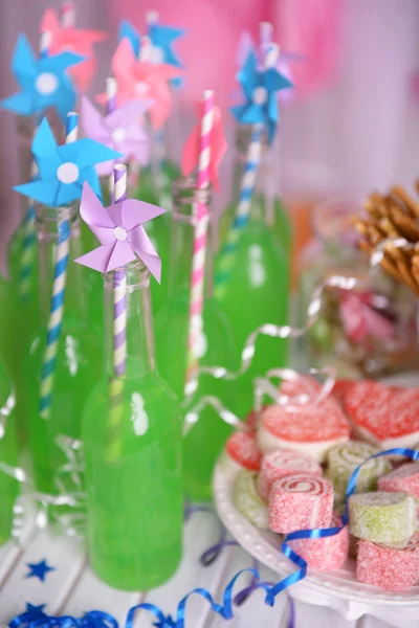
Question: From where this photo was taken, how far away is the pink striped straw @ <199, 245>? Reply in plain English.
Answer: From the viewpoint of this photo, the pink striped straw @ <199, 245> is 744 mm away.

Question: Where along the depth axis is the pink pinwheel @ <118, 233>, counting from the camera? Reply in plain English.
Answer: The pink pinwheel @ <118, 233> sits 641 mm from the camera.

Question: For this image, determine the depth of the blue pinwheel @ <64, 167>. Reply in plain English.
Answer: The distance between the lens and the blue pinwheel @ <64, 167> is 688 mm.

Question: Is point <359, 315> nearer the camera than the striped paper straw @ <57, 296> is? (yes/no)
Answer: No

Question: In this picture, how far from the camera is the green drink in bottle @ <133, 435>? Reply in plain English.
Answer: The range from the camera to the green drink in bottle @ <133, 435> is 685 mm.

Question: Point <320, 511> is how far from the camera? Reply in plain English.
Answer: The scene depth at point <320, 511> is 677 mm.

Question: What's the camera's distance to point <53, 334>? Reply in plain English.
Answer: Point <53, 334> lies at roughly 721 mm from the camera.

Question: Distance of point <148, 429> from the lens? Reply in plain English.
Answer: In camera coordinates, point <148, 429> has a depth of 687 mm.

